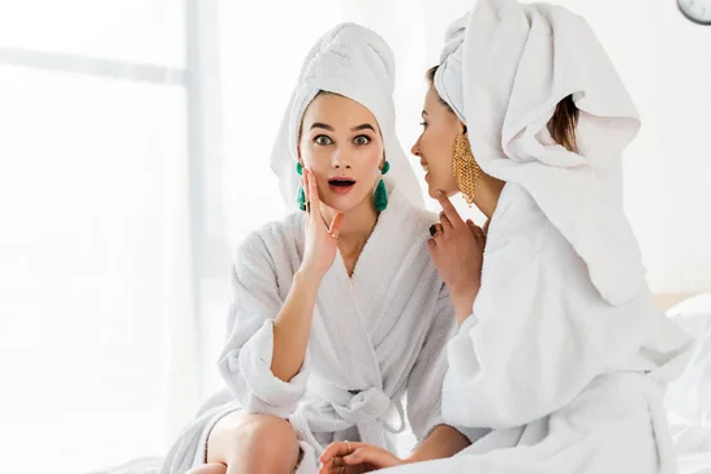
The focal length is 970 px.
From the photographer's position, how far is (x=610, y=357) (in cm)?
132

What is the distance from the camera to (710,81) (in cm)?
352

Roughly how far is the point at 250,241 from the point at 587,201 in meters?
0.72

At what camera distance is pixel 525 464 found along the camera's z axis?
1.24m

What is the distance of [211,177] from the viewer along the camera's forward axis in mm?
3899

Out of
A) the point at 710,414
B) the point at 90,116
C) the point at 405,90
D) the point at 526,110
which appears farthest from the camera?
the point at 405,90

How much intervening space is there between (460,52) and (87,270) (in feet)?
7.56

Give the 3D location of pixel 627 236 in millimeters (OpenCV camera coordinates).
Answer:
(392, -1, 1400)

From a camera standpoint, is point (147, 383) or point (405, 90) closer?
point (147, 383)

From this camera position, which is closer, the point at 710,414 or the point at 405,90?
the point at 710,414

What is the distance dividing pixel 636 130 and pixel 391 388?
0.66 m

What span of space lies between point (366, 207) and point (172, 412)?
2119 mm

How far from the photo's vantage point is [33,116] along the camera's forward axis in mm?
3372

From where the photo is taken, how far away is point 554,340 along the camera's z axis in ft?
4.37

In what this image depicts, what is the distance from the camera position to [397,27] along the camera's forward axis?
445 cm

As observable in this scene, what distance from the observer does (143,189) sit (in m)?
3.68

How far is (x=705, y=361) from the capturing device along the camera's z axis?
115 inches

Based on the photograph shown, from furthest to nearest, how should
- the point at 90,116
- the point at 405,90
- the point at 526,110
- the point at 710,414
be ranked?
the point at 405,90
the point at 90,116
the point at 710,414
the point at 526,110

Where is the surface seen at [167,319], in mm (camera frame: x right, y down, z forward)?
(-726, 319, 3725)

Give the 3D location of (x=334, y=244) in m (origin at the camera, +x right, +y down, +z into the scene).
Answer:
(-0.04, 0.01, 1.70)

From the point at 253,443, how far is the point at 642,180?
254 cm

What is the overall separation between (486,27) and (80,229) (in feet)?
7.76

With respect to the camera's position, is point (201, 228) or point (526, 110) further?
point (201, 228)
